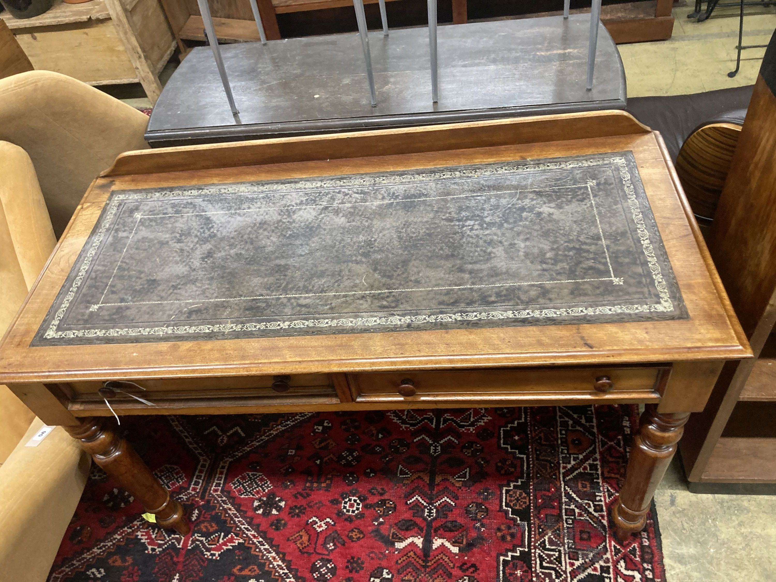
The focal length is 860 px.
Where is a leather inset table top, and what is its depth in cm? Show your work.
Pixel: (372, 254)
Endpoints: (69, 277), (660, 240)
Span in the image = √((660 - 69)² + (277 - 240)²) = 592 px
Physical span ≈ 111.4 cm
Distance = focal length × physical span / span in the image = 860 × 111.4 / 592 = 161.8 cm
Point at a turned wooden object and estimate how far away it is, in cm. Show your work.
Pixel: (646, 468)
Endpoints: (621, 539), (667, 413)
Span in the image = √((667 - 621)² + (539 - 413)²) = 134 px
Physical span ≈ 25.3 cm
Distance = focal length × physical span / span in the image = 860 × 25.3 / 134 = 162.4 cm
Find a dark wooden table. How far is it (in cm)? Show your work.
Pixel: (401, 80)
Endpoints: (157, 103), (618, 60)
Span in the image = √((618 - 157)² + (103 - 60)²) = 463 px
Physical span ≈ 109.2 cm
Distance = focal length × physical span / span in the image = 860 × 109.2 / 463 = 202.8 cm
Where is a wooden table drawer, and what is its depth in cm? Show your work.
Pixel: (506, 382)
Endpoints: (352, 386), (666, 377)
Span in the image = √((666 - 352)² + (386 - 377)²) = 314 px
Physical span ≈ 55.5 cm
Distance = focal length × physical span / span in the image = 860 × 55.5 / 314 = 152.0 cm
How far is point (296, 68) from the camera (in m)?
2.127
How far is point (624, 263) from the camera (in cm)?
150.4
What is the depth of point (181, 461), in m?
2.140
